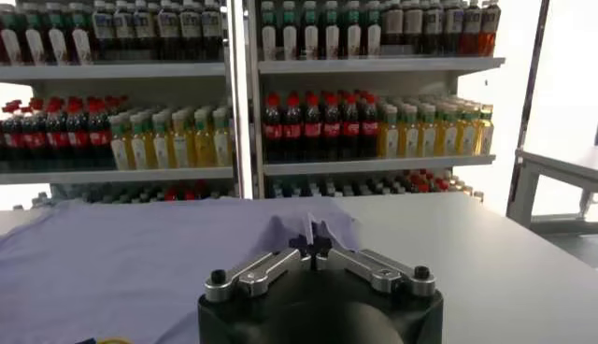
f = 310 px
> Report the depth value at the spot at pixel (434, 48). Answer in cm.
111.0 centimetres
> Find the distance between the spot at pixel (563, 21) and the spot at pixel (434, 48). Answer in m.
1.069 metres
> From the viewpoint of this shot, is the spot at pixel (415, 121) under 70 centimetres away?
No
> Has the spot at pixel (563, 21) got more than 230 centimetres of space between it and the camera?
No
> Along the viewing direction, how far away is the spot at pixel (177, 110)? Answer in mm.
1212 millimetres
